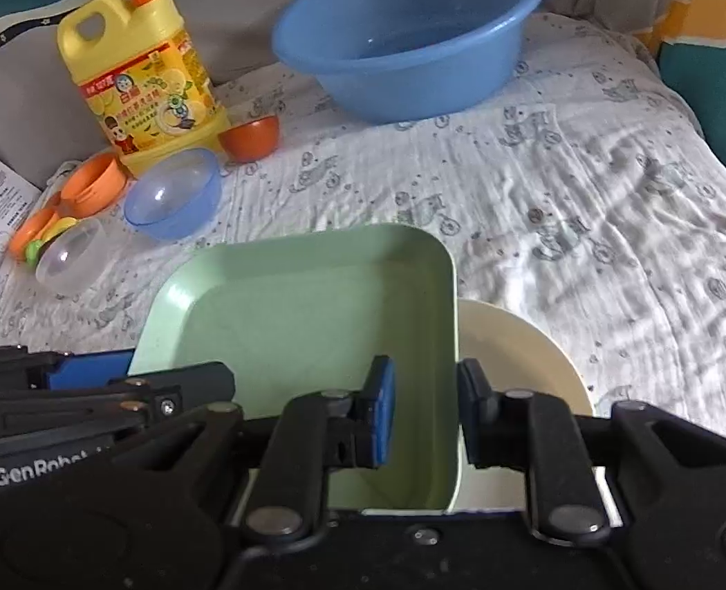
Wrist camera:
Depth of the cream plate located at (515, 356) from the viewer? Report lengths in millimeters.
The depth is 253 mm.

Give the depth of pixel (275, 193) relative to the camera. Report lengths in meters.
The depth is 0.466 m.

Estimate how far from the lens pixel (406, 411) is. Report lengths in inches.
That's 6.3 in.

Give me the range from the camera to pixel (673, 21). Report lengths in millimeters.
424 mm, roughly.

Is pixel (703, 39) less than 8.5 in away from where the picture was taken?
no

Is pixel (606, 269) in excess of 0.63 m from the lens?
no

